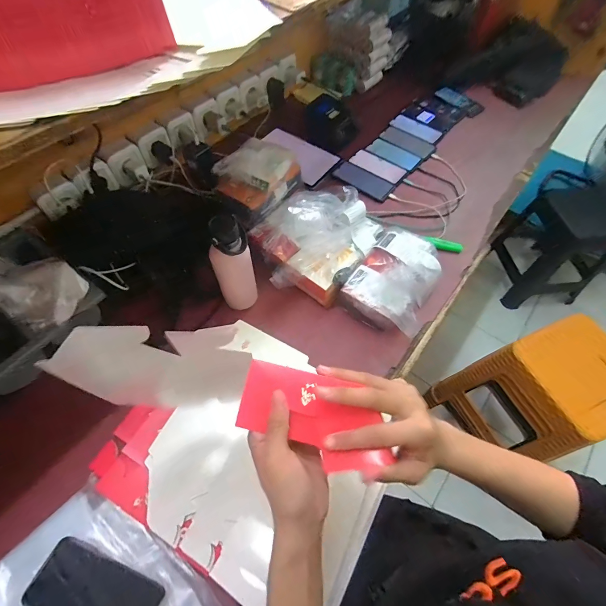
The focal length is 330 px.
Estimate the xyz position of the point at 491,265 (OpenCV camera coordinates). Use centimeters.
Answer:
(93.1, -18.6, 163.6)

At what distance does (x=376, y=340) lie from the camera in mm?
680

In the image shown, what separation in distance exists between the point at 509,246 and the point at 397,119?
0.994 meters

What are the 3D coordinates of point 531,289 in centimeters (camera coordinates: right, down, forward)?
(110.2, -6.3, 159.7)

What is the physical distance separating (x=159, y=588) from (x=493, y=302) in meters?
1.688

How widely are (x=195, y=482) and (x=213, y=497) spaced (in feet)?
0.123

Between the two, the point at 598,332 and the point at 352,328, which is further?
the point at 598,332

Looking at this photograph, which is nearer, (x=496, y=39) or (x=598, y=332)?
(x=598, y=332)

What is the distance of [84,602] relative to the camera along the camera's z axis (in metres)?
0.446

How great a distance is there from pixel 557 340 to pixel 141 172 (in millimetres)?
1141

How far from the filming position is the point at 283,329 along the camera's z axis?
686mm

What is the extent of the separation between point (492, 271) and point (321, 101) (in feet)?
3.864

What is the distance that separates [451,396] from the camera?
1.176 m

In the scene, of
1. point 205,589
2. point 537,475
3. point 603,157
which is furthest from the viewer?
point 603,157

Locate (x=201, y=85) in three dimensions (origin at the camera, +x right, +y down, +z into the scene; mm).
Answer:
(-261, -560, 851)

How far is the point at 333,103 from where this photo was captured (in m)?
0.987

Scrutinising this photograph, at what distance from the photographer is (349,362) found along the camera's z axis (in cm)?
68.1

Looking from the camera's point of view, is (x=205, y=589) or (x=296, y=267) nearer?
(x=205, y=589)

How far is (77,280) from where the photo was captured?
59.8cm

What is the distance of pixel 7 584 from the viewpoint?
18.06 inches

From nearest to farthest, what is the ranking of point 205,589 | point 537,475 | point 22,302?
point 537,475
point 205,589
point 22,302

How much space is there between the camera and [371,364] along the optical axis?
679mm

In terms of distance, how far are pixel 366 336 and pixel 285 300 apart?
0.603ft
